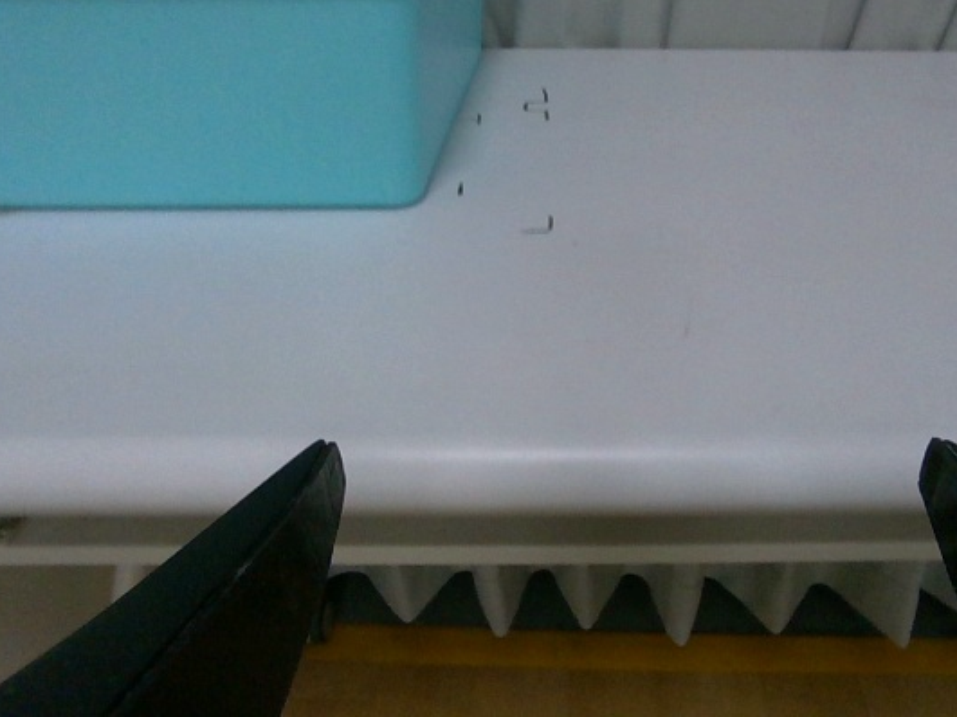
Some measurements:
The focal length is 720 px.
Q: The light blue bin near [157, 99] — how far ahead of the fingertips along the approach axis?
A: It's 26.2 cm.
Q: Could you work out how far sideways the hand needs to shift to line up with the light blue bin near [157, 99]?
A: Roughly 19.7 cm left for the light blue bin near [157, 99].
